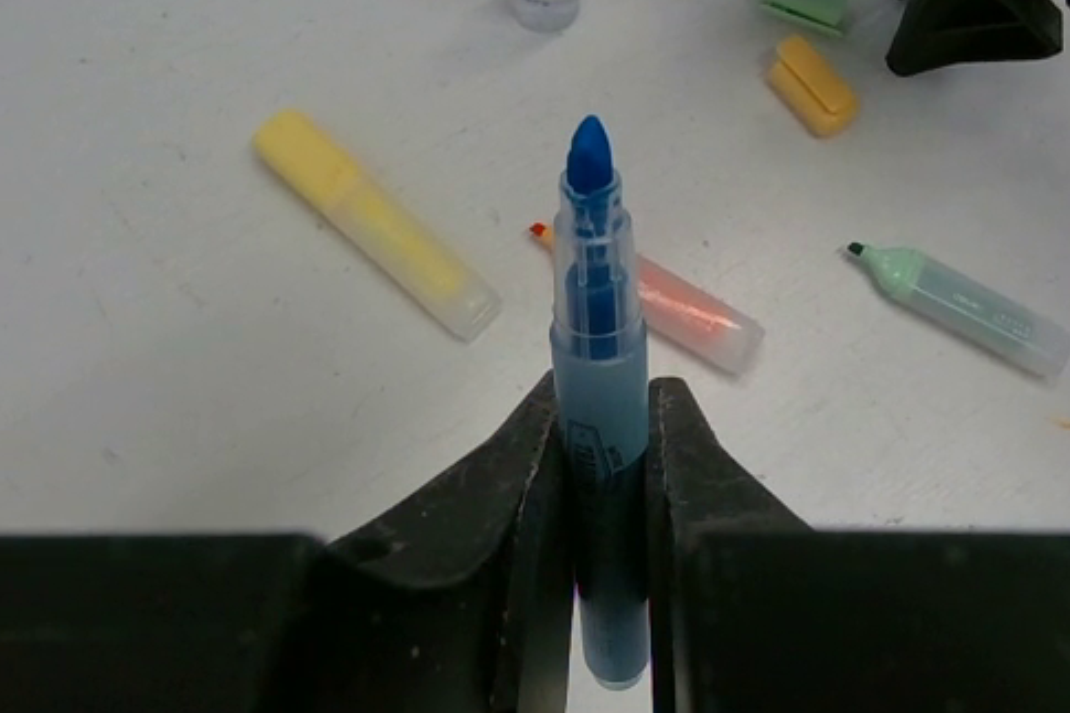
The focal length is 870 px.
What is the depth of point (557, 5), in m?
0.374
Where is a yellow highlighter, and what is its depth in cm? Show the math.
Location: (305, 157)
Opposite edges: (268, 122), (486, 325)
Size in the image = sqrt((486 - 268)^2 + (325 - 122)^2) = 298 px
Physical size: about 11.7 cm
Depth = focal length * physical size / size in the image = 870 * 11.7 / 298 = 34.2 cm
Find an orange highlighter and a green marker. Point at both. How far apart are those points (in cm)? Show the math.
Orange highlighter: at (682, 312), depth: about 34.8 cm
Green marker: at (934, 290), depth: about 36.6 cm
Offset in the image plane: about 10.7 cm
Depth offset = 36.6 - 34.8 = 1.8 cm
Distance = sqrt(offset in the image plane^2 + depth offset^2) = sqrt(10.7^2 + 1.8^2) = 10.9 cm
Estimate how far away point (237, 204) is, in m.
0.345
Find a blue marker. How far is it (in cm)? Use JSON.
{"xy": [601, 332], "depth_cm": 9.5}
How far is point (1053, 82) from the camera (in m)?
0.420
